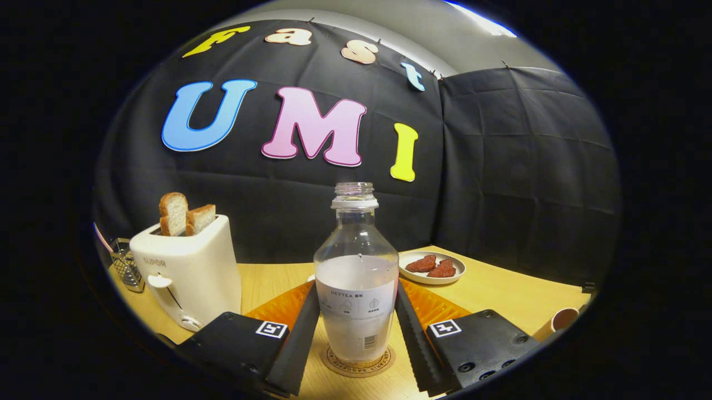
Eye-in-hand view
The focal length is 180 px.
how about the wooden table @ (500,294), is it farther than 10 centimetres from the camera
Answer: yes
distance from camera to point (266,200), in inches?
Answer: 18.0
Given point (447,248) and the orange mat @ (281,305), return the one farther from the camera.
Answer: point (447,248)
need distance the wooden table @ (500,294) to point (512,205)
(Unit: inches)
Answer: 27.4
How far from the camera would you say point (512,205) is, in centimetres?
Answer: 73.6
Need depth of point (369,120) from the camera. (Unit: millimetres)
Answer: 642
